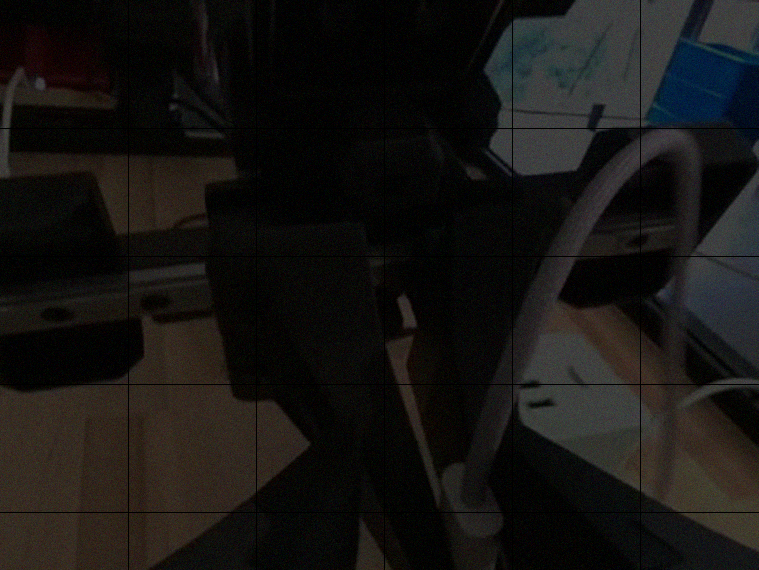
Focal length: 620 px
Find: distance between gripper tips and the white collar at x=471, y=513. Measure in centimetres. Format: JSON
{"result_cm": 1.4}
